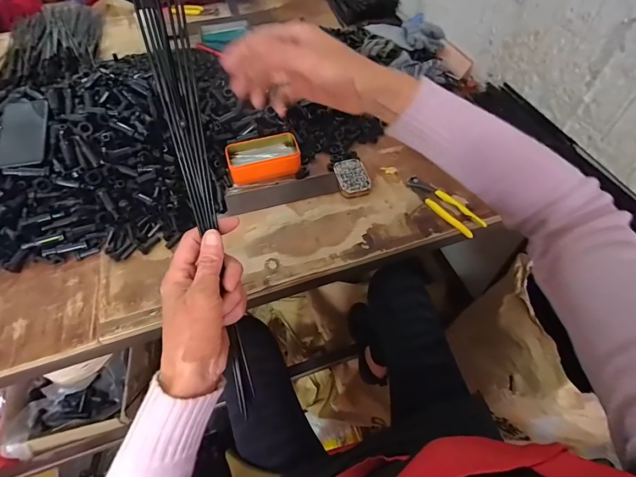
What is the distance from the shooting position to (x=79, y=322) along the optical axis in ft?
1.739

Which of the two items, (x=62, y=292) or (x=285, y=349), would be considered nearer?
(x=62, y=292)

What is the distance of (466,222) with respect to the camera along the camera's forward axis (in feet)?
2.056

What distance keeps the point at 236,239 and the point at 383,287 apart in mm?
271

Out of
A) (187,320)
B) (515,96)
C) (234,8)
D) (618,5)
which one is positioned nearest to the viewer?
(187,320)

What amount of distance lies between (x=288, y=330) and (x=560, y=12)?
1.082 m

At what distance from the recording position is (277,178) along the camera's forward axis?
701 mm

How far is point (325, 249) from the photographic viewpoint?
0.602 meters

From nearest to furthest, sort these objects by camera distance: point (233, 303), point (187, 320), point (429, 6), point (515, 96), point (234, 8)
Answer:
point (187, 320) < point (233, 303) < point (515, 96) < point (429, 6) < point (234, 8)

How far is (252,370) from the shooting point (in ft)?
1.836

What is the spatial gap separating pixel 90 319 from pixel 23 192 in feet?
0.895

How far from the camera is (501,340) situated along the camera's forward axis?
715 mm

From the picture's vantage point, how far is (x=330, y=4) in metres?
1.144

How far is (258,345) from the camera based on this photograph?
588 millimetres

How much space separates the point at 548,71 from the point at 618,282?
1.760 feet

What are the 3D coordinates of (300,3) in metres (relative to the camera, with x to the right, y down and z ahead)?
(-0.058, -0.781, 1.135)

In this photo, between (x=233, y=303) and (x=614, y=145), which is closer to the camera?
(x=233, y=303)

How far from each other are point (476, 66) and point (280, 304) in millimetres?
938

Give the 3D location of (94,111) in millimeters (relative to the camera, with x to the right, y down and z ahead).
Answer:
(-433, -246, 668)

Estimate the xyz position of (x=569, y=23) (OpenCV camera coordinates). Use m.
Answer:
(0.438, -0.373, 0.591)

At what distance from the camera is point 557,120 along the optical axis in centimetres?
67.5

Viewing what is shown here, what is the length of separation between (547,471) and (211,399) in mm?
253

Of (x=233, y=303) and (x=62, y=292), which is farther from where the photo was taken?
(x=62, y=292)
